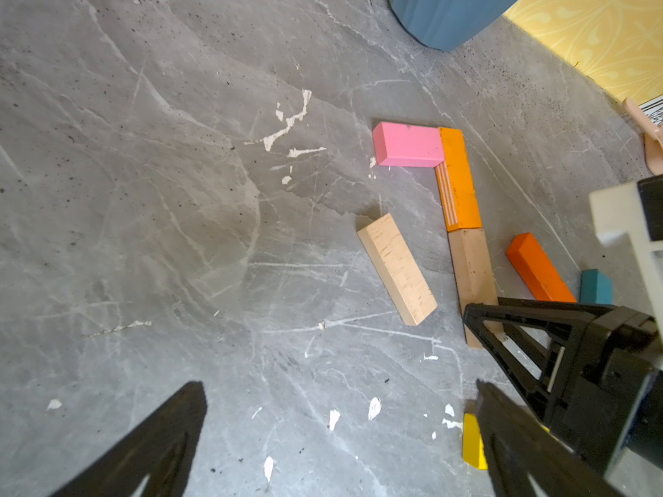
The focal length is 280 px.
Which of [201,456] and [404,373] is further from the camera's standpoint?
[404,373]

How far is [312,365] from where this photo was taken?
0.177 m

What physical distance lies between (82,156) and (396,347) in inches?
8.61

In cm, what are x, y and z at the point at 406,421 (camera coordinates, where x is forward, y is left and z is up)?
(19.6, -5.2, -11.3)

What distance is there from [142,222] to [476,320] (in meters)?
0.231

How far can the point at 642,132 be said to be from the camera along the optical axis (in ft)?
1.487

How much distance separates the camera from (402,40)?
260mm

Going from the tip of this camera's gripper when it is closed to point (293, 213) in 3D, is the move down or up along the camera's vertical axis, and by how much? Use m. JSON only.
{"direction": "up", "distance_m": 0.071}

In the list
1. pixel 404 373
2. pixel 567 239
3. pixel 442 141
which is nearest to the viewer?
pixel 404 373

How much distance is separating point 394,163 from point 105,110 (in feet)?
0.629

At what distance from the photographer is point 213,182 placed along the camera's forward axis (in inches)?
6.77

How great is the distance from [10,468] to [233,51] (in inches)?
9.28

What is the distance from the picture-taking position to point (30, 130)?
14.1 cm

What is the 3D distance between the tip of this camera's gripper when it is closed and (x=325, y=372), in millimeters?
87

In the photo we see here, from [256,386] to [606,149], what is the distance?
53.3 centimetres

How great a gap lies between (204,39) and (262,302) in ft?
0.554

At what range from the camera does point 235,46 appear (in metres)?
0.193

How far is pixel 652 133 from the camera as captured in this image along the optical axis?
415 millimetres

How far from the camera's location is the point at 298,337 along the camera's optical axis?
6.97 inches

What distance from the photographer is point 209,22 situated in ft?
0.615

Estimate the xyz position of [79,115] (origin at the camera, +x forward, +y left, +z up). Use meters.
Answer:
(0.150, 0.136, 0.068)

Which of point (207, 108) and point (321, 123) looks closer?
point (207, 108)

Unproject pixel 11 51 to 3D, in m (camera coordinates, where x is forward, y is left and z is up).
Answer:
(0.143, 0.165, 0.095)

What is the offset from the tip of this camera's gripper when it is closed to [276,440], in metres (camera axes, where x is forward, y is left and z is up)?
(0.066, 0.033, -0.055)

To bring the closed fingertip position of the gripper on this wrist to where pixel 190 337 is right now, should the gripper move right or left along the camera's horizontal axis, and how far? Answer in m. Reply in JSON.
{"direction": "left", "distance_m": 0.078}

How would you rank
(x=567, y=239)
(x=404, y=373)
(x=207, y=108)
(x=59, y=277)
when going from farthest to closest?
(x=567, y=239), (x=404, y=373), (x=207, y=108), (x=59, y=277)
